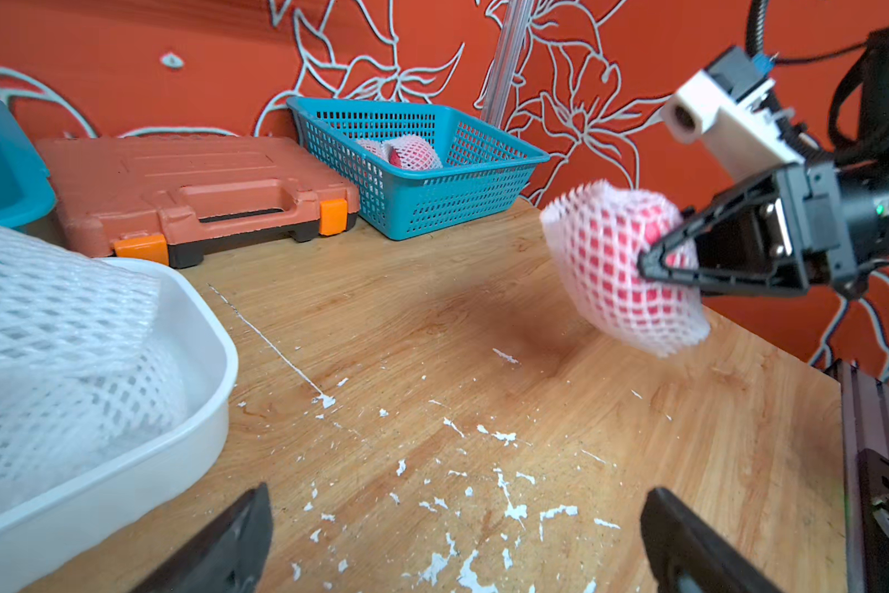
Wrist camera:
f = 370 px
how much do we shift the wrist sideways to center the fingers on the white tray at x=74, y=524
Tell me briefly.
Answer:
That's 0.170 meters left.
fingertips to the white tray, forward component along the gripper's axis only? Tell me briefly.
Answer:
Still 0.042 meters.
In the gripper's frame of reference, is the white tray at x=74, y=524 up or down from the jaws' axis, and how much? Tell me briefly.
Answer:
Move 0.071 meters down.
